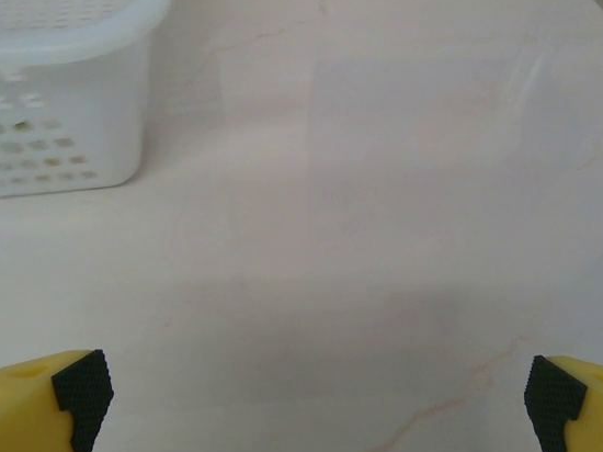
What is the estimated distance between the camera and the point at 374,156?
0.818ft

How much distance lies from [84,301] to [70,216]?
0.167 ft

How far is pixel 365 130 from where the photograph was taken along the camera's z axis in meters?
0.26

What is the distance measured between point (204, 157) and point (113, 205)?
0.05 metres

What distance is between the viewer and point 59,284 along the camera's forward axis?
19.7 cm

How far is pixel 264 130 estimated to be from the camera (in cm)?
25.7

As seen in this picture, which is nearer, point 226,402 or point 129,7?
point 129,7

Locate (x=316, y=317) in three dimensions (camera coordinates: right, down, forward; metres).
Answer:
(0.007, 0.040, 0.189)

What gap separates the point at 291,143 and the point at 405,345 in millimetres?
132

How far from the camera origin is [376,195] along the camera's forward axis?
0.23 metres

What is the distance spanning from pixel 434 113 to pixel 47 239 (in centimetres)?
23.2

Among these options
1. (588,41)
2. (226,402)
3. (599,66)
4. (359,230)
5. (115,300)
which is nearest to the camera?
(226,402)

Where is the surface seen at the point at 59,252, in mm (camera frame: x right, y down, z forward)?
(-115, 13, 207)

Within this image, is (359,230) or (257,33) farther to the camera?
(257,33)

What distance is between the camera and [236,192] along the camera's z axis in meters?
0.23

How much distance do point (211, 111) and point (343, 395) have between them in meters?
0.18

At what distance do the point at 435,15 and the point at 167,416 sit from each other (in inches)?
13.70

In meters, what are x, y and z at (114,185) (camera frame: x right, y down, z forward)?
(-0.099, -0.021, 0.229)

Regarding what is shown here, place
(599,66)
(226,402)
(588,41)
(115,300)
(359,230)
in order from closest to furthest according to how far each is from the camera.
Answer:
1. (226,402)
2. (115,300)
3. (359,230)
4. (599,66)
5. (588,41)

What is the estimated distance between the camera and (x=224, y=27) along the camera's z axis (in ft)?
1.08

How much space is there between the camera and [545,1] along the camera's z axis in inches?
14.54

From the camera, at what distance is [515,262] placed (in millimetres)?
207

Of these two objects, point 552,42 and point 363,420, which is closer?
point 363,420
